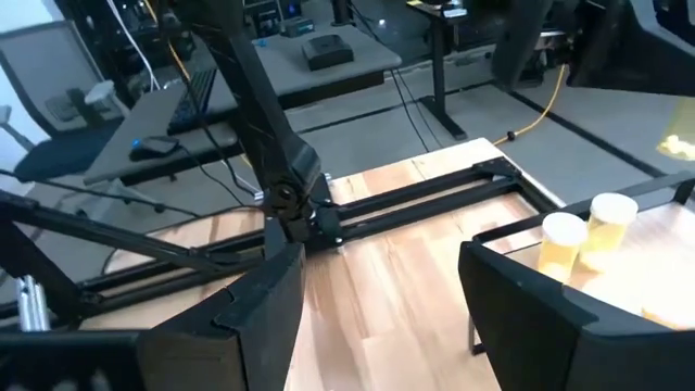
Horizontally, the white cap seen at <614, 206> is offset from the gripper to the right.
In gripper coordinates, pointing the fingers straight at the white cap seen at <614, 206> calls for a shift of 17.4 centimetres to the right and 4.0 centimetres down.
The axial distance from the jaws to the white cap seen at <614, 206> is 13.6 centimetres.
